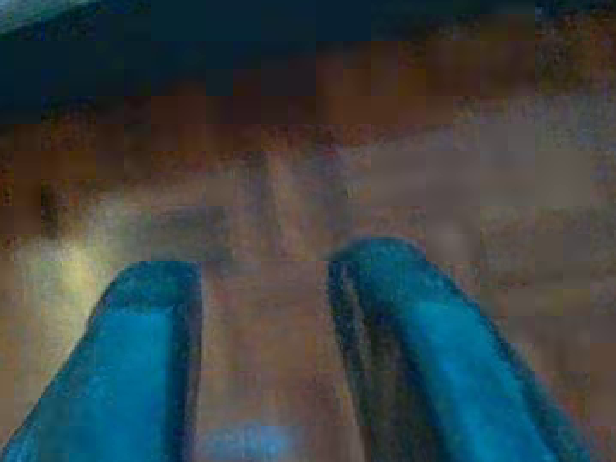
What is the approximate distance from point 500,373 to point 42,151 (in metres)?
0.753

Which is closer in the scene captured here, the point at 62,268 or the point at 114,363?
the point at 114,363

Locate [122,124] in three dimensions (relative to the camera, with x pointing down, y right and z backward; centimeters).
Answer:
(-11.5, -20.3, -74.1)

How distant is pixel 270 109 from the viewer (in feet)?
2.404

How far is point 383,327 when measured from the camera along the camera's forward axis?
7.7 cm

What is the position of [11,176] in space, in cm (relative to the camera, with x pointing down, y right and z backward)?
(-6.0, -32.9, -74.1)

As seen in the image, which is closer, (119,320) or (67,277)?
(119,320)

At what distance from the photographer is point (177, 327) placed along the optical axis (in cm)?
7.1

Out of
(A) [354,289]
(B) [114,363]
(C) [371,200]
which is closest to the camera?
(B) [114,363]

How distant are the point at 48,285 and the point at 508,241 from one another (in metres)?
0.479

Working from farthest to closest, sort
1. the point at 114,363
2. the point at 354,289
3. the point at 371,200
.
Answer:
the point at 371,200 → the point at 354,289 → the point at 114,363

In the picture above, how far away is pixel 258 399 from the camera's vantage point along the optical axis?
26.69 inches

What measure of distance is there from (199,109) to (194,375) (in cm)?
68.6

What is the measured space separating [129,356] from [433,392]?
1.14 inches

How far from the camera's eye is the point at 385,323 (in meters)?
0.077

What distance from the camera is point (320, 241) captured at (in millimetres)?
702

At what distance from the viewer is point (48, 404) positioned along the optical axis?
0.204 ft

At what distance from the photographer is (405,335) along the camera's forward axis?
7.2 centimetres

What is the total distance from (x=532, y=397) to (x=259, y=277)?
0.640 metres

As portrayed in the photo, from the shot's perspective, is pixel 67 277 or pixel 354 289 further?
pixel 67 277

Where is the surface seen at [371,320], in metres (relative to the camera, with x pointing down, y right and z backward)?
(0.011, 0.007, -0.082)

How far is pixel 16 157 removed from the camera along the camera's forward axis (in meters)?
0.744

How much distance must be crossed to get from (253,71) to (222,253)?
7.90 inches
